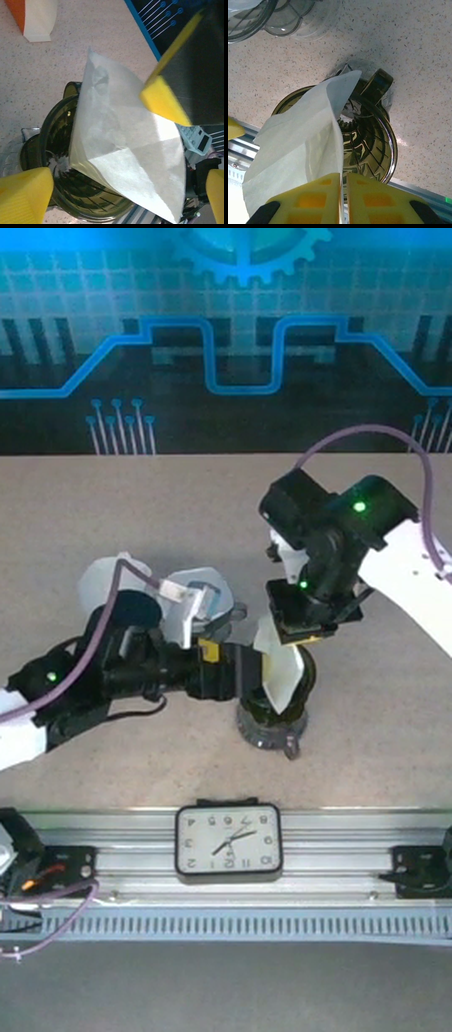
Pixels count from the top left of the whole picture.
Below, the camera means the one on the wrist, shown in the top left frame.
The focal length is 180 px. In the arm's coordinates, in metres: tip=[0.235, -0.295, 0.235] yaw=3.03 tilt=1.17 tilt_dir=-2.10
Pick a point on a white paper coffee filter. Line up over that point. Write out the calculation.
White paper coffee filter: at (126, 149)
Where the gripper would land: (12, 199)
Error right in the picture: about 0.012 m
Error up in the picture: about 0.022 m
Picture right, in the arm's axes = (cos(yaw), sin(yaw)) = (cos(3.03), sin(3.03)) = (-0.994, 0.111)
Picture up, in the arm's axes = (-sin(yaw), cos(yaw)) = (-0.111, -0.994)
Move = error right * picture right + error up * picture up = 0.012 * (-0.994, 0.111) + 0.022 * (-0.111, -0.994) = (-0.014, -0.021) m
Goal = tip + move = (0.235, -0.295) + (-0.014, -0.021) = (0.221, -0.316) m
Length of the move = sqrt((-0.014)^2 + (-0.021)^2) = 0.025 m
Lined up before the move (within 0.02 m)? 0.025 >= 0.02, so no
